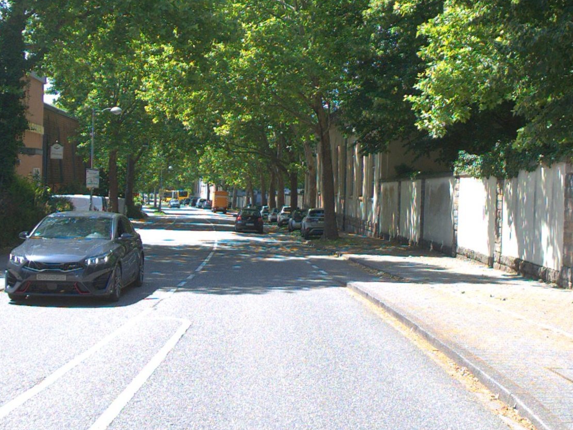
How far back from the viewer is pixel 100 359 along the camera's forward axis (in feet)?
27.7

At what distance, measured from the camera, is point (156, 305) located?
44.4 ft

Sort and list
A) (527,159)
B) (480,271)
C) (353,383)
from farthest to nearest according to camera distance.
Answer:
(480,271), (527,159), (353,383)

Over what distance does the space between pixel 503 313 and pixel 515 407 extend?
553 centimetres

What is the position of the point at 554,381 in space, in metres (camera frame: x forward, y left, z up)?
(7.16, -2.29, -1.35)

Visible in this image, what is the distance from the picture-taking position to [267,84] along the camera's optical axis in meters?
34.9

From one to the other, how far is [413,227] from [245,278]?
16.9 meters

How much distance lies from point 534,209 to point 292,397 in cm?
1294

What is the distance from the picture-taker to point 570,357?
27.5ft

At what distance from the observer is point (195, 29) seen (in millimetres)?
21921

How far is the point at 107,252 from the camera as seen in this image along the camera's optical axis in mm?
13894

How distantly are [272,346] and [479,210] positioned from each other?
15.6 m

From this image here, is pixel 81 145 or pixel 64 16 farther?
pixel 81 145

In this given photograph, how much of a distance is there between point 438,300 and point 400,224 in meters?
23.9

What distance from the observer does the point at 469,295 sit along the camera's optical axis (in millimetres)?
14784

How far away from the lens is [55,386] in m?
7.09

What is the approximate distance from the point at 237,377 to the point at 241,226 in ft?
140

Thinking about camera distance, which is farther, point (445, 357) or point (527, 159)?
point (527, 159)

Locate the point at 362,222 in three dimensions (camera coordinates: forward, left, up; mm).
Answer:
(48494, -4396, -401)

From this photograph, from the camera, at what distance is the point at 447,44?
2268 cm

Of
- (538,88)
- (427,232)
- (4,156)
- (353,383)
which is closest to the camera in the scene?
(353,383)

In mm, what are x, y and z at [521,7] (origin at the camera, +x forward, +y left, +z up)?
(11321, -3184, 2684)

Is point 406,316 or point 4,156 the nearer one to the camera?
point 406,316
